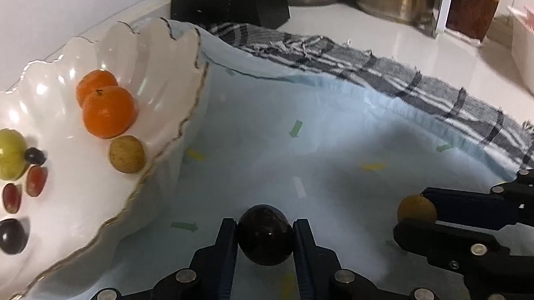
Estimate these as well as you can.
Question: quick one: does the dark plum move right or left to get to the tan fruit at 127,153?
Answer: Left.

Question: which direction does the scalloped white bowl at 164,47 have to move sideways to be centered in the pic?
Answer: Right.

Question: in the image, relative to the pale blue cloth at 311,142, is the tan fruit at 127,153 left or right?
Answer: Left.

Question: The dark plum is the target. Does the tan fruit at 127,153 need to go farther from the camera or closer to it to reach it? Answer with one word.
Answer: Closer.

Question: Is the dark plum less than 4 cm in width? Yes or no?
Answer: Yes.

